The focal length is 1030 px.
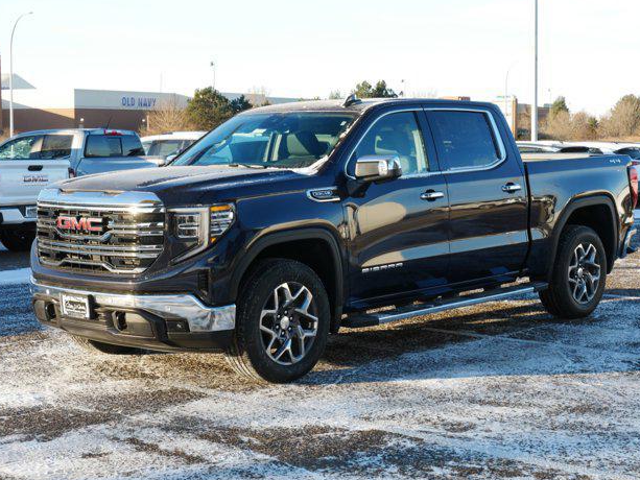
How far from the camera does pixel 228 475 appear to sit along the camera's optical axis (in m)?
4.97

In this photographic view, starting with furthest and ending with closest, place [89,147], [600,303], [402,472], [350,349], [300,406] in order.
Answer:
[89,147], [600,303], [350,349], [300,406], [402,472]

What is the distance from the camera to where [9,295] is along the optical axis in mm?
10793

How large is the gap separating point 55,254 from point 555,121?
2996 inches

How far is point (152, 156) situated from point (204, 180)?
15.9m

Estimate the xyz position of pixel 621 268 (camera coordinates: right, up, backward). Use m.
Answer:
(3.80, -0.36, -12.98)

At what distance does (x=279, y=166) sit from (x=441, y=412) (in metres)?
2.23

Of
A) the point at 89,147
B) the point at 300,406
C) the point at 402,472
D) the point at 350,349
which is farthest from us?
the point at 89,147

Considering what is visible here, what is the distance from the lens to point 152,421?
597cm

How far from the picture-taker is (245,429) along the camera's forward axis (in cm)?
577

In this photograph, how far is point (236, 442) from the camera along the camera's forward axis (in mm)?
5505

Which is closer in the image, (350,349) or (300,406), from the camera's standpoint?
(300,406)

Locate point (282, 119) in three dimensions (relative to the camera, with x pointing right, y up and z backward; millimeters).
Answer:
(-290, 929, -7927)

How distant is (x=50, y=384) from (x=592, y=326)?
4.71 metres

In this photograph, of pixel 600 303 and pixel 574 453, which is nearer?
pixel 574 453

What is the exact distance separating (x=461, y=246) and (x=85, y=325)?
9.89 ft

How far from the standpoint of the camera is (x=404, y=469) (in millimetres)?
5054

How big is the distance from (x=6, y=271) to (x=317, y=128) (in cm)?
675

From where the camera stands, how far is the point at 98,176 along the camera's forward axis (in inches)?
282

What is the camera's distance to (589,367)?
735 centimetres

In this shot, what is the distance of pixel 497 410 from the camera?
6.16 m

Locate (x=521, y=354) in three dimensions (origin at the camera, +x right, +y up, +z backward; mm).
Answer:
(1533, -870, -7832)
